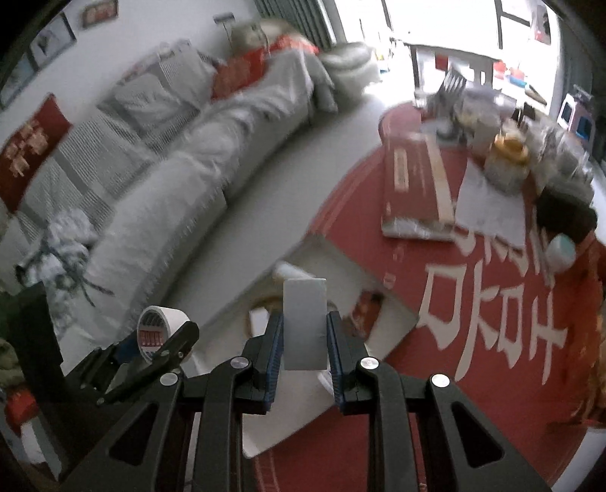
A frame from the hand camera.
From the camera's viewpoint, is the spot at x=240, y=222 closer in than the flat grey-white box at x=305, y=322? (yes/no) no
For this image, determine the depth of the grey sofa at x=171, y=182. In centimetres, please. It's roughly 73.9 centimetres from the lens.
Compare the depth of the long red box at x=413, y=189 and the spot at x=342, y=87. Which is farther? Farther: the spot at x=342, y=87
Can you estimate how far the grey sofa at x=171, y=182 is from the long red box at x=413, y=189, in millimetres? Around 804 millimetres, point to point.
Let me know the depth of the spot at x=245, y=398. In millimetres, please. I'd estimate 65 millimetres.
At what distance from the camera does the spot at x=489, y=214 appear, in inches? It's 12.6 inches away.
